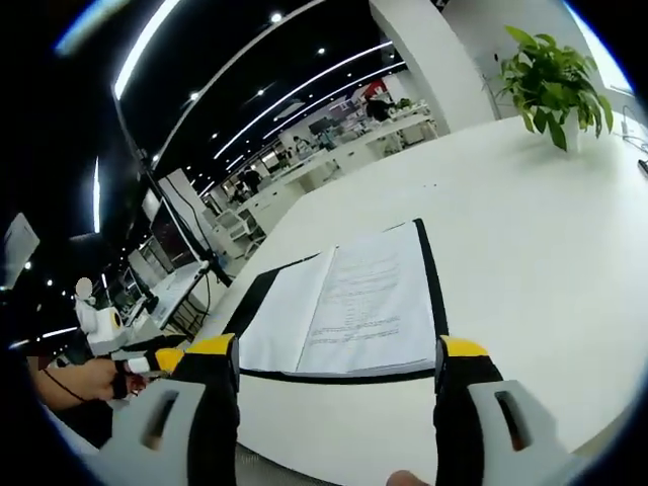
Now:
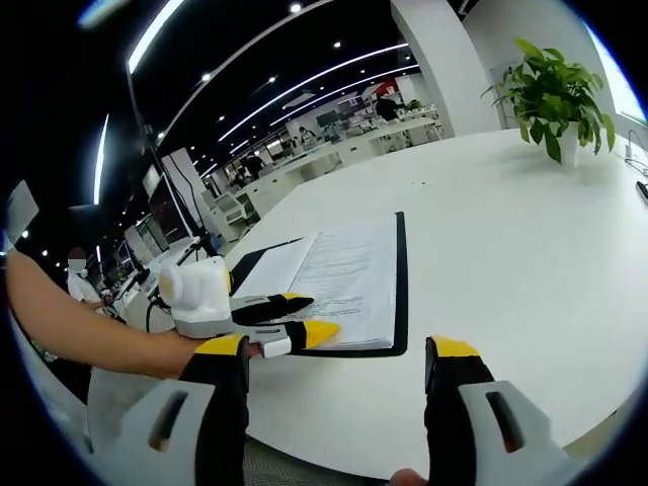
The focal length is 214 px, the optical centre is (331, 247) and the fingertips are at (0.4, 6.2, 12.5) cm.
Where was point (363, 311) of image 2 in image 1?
[401, 332]
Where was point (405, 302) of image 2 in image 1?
[443, 318]
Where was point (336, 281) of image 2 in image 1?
[365, 301]
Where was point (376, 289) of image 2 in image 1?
[411, 306]
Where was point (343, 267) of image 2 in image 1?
[370, 285]
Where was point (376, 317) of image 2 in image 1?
[416, 337]
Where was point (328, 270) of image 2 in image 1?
[354, 289]
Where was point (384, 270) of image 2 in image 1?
[415, 285]
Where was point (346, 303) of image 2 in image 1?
[382, 324]
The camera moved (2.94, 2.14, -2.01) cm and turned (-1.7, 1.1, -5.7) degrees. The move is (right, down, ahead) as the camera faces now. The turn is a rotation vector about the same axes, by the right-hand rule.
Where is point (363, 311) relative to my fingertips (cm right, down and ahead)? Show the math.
Same point in image 1: (401, 332)
Lens distortion: too large to triangulate
Estimated depth ≈ 25.4 cm
Right of the camera ≈ 3.8 cm
Down from the camera ≈ 7.9 cm
Offset = (right, down, depth) − fingertips = (3.8, 7.9, 25.4) − (0.4, 6.2, 12.5) = (3.4, 1.7, 12.9) cm
Between the fingers? no
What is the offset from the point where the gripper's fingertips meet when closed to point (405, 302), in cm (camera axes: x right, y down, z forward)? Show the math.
Same point in image 1: (443, 318)
Lens distortion: too large to triangulate
Estimated depth ≈ 24.8 cm
Right of the camera ≈ 9.1 cm
Down from the camera ≈ 6.8 cm
Offset = (right, down, depth) − fingertips = (9.1, 6.8, 24.8) − (0.4, 6.2, 12.5) = (8.7, 0.6, 12.3) cm
Between the fingers? no
